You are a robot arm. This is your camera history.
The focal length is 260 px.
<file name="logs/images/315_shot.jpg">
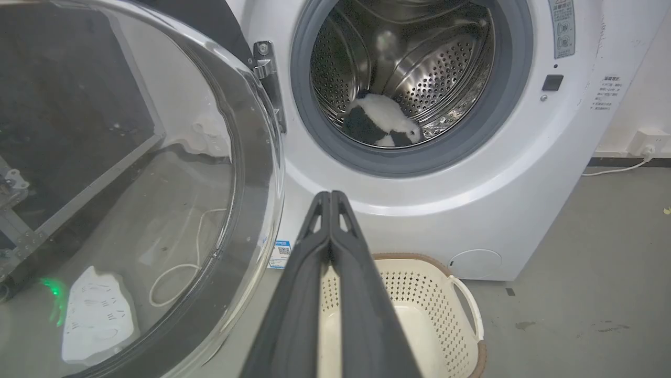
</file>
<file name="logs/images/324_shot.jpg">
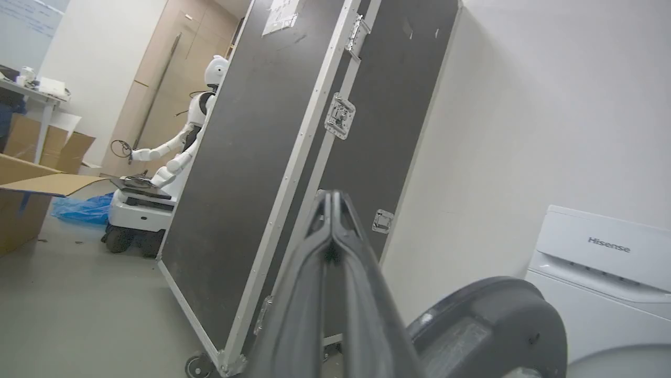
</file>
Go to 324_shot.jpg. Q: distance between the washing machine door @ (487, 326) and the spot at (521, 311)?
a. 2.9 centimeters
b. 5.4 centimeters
b. 5.4 centimeters
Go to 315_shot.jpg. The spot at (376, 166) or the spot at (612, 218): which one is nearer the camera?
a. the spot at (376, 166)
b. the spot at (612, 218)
a. the spot at (376, 166)
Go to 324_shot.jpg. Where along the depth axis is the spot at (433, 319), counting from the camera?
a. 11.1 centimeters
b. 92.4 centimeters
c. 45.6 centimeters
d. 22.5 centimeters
d. 22.5 centimeters
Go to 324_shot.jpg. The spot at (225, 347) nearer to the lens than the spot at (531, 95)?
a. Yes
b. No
a. Yes
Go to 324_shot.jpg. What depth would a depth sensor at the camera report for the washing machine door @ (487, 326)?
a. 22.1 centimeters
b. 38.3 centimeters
a. 22.1 centimeters
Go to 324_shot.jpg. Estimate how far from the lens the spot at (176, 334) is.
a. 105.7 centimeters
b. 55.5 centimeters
a. 105.7 centimeters
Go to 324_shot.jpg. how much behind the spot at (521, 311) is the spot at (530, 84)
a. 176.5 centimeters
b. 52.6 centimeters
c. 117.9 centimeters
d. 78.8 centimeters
d. 78.8 centimeters
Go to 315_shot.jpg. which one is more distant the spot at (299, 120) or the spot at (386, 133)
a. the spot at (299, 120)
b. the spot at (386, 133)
b. the spot at (386, 133)
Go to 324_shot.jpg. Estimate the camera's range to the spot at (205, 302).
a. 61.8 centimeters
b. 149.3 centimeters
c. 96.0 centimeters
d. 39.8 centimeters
c. 96.0 centimeters
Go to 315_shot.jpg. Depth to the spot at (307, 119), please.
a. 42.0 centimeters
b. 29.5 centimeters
a. 42.0 centimeters
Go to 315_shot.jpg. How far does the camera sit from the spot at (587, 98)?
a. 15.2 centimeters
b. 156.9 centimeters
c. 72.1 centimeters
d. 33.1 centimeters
d. 33.1 centimeters
